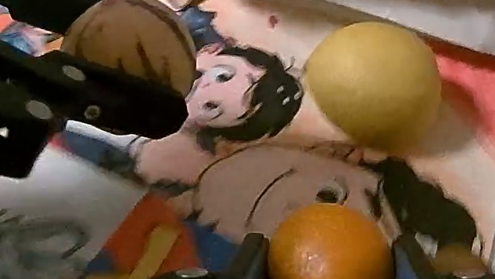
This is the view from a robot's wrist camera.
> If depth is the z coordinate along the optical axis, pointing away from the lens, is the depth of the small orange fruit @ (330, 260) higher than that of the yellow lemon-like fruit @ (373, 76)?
No.
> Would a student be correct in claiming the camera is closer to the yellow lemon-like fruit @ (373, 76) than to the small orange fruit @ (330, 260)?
No.
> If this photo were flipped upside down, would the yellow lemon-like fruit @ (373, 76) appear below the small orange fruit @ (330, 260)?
Yes.
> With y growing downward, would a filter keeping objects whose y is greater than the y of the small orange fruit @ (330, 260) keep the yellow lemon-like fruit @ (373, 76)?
No.
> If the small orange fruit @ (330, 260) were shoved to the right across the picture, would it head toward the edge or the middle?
The edge.
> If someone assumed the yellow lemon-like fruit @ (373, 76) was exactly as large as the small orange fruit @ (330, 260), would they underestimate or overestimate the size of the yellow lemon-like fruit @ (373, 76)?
Underestimate.
